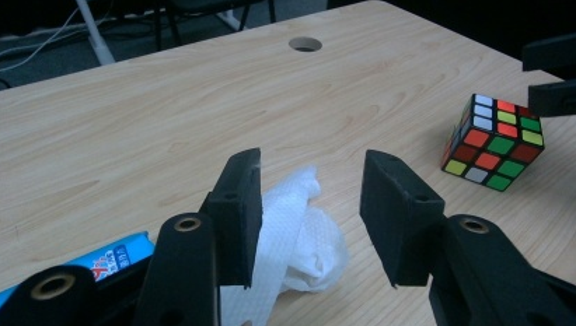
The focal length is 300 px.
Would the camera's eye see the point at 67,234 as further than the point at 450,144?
No

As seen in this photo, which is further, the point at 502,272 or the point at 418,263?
the point at 418,263

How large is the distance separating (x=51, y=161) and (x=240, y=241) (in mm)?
285

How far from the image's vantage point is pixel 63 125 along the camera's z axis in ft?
1.003

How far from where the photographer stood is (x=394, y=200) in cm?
8.1

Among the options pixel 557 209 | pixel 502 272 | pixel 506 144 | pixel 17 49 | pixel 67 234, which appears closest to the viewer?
pixel 502 272

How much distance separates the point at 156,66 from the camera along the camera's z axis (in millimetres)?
391

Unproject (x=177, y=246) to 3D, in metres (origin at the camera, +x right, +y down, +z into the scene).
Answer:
(-0.023, 0.017, 0.062)

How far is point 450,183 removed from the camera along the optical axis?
0.279 metres

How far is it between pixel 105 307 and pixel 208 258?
24mm

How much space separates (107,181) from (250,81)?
0.198 m

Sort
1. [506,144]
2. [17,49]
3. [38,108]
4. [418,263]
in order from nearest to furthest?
[418,263] < [506,144] < [38,108] < [17,49]

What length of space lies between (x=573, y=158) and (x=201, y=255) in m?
0.399

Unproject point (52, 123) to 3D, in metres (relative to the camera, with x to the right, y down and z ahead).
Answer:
(-0.242, -0.040, 0.306)

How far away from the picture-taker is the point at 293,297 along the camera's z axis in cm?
20.3

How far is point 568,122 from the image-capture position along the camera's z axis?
13.92 inches

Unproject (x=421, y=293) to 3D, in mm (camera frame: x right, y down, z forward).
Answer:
(92, 90, 209)

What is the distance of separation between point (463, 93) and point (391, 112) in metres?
0.114

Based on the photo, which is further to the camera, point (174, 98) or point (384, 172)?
point (174, 98)

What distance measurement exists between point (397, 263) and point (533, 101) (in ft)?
0.710

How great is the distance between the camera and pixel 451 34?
0.508 meters

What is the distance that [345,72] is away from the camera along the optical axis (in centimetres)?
40.3

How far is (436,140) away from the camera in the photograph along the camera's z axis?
319 mm
